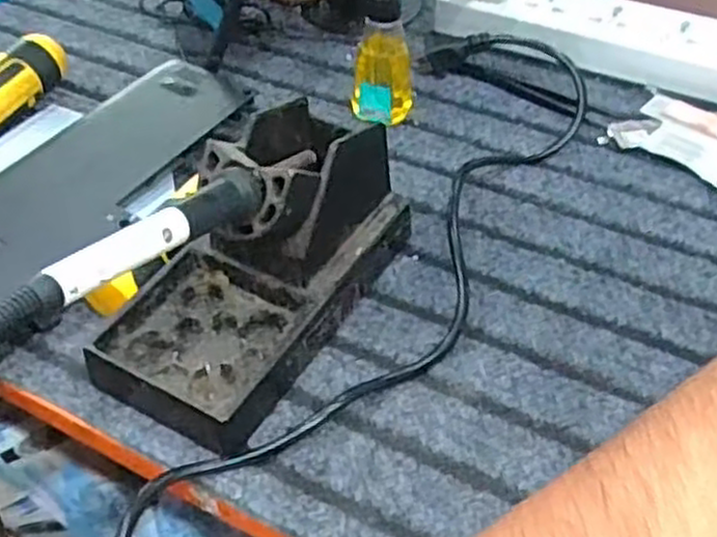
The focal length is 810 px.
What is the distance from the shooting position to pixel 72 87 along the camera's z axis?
538 mm

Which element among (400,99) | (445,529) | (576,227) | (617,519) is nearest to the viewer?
(617,519)

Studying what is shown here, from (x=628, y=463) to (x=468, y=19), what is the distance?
40.2cm

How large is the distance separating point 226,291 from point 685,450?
0.227 m

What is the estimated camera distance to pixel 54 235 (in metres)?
0.415

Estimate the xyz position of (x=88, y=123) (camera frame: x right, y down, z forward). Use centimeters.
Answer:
(-16.3, -8.7, 48.9)

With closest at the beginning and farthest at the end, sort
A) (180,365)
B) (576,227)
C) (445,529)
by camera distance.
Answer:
1. (445,529)
2. (180,365)
3. (576,227)

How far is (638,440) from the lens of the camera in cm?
23.3

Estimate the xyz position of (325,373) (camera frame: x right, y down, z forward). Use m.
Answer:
(-0.015, 0.048, 0.371)

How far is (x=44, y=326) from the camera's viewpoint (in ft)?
1.274

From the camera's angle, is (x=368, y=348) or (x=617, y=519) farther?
(x=368, y=348)

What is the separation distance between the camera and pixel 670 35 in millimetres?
526

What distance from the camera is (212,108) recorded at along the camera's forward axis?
0.487 metres

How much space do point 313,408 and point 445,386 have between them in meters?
0.060

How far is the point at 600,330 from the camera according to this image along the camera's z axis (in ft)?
1.275

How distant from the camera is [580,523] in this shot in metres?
0.223

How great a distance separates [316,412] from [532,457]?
0.094 meters

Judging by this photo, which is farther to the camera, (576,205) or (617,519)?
(576,205)

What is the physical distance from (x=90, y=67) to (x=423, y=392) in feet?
1.146

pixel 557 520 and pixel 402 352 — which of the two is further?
pixel 402 352

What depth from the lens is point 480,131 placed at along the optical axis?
0.504 meters

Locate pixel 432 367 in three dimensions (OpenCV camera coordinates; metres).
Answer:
(0.034, 0.045, 0.375)
